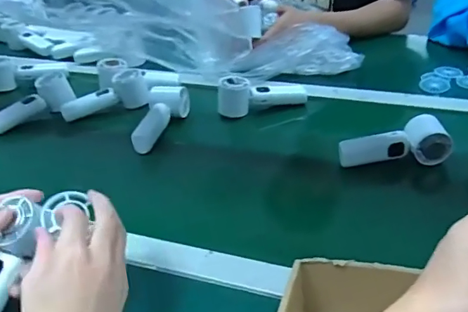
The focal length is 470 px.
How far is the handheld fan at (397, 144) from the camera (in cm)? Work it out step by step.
Edge pixels: (339, 142), (452, 140)
Actual size ≈ 16.3 cm
Size in pixels = √((452 - 339)² + (142 - 140)²) = 113 px
Distance from the camera = focal length · actual size / size in pixels = 470 · 16.3 / 113 = 67.8 cm
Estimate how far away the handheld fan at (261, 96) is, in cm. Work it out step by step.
Edge pixels: (217, 97), (307, 97)
Actual size ≈ 15.9 cm
Size in pixels = 307 - 217 = 90 px
Distance from the camera = focal length · actual size / size in pixels = 470 · 15.9 / 90 = 83.0 cm
